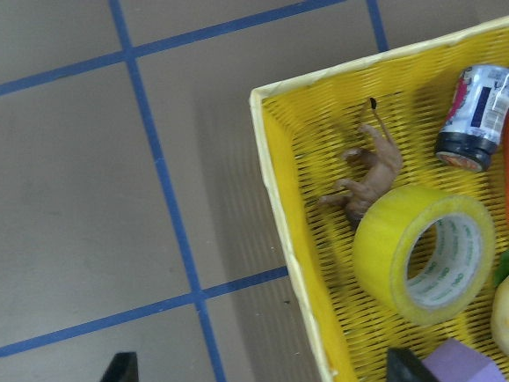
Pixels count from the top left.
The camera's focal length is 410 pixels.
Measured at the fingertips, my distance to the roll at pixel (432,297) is 25 cm.
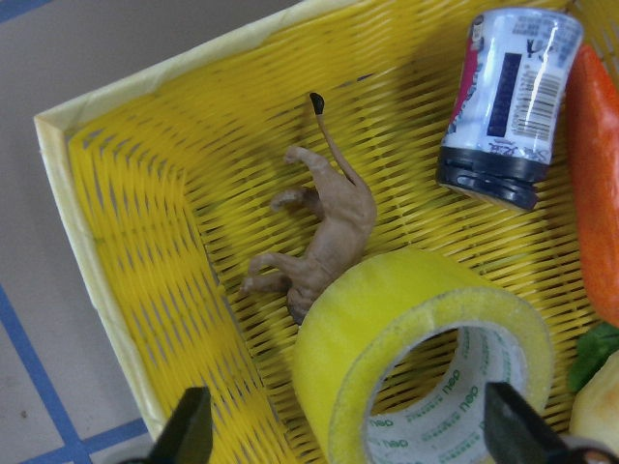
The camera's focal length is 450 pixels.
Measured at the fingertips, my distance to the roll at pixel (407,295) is 5 cm.
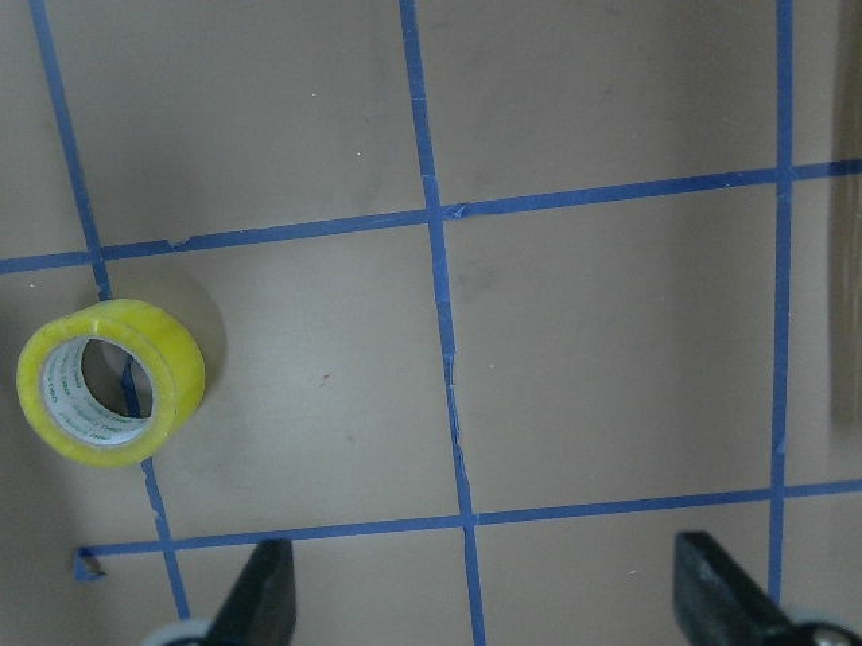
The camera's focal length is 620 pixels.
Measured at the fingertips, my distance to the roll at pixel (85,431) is 39 cm.
